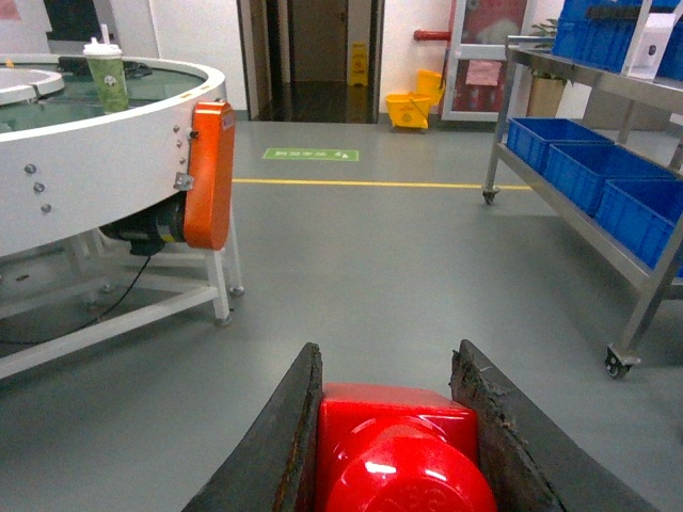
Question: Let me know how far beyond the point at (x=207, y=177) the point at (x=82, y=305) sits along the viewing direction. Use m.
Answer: 0.44 meters

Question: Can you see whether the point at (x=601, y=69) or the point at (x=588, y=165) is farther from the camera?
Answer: the point at (x=588, y=165)

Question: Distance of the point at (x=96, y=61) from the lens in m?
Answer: 1.09 meters

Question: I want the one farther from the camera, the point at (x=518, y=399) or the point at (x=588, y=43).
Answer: the point at (x=588, y=43)

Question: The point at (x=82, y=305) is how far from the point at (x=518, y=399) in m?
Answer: 1.94 meters

